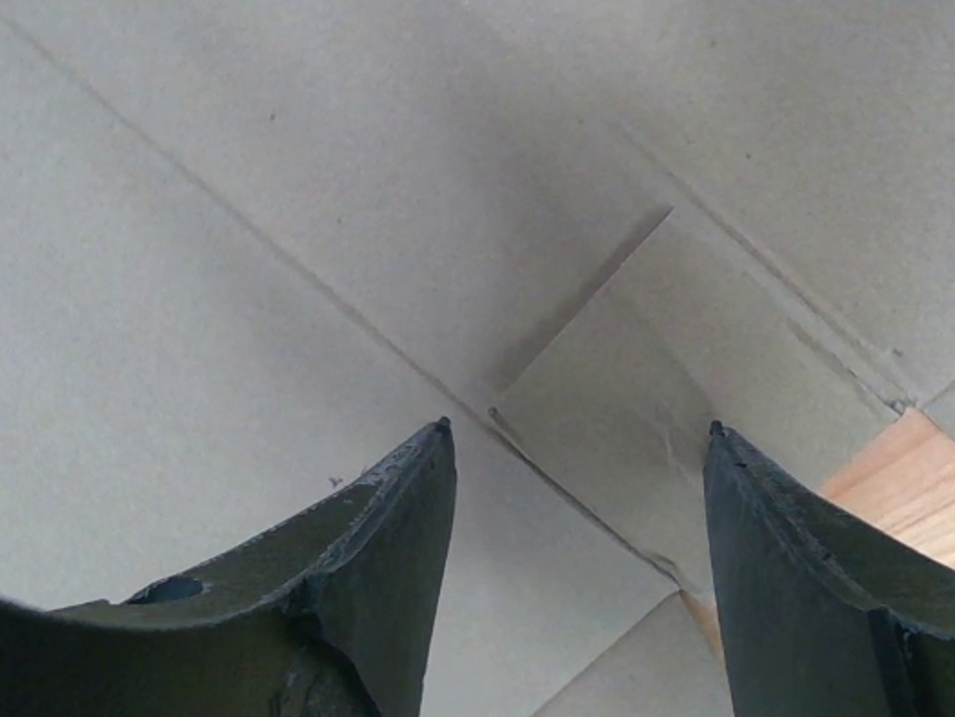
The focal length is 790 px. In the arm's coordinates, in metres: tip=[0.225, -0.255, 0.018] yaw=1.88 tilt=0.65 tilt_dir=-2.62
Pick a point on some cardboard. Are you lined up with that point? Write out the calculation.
Cardboard: pixel (99, 390)
Spot straight below the gripper: (584, 433)
Offset right in the image ≈ -0.106 m
Offset up in the image ≈ 0.002 m
Image right, in the arm's axes = (cos(yaw), sin(yaw)) = (cos(1.88), sin(1.88)) = (-0.304, 0.953)
Image up, in the arm's axes = (-sin(yaw), cos(yaw)) = (-0.953, -0.304)
Move = offset right · image right + offset up · image up = -0.106 · (-0.304, 0.953) + 0.002 · (-0.953, -0.304) = (0.030, -0.102) m
Goal = tip + move = (0.225, -0.255) + (0.030, -0.102) = (0.255, -0.357) m
Distance to move = √(0.030² + (-0.102)²) = 0.106 m
Lined up (within 0.02 m)? 0.106 ≥ 0.02, so no
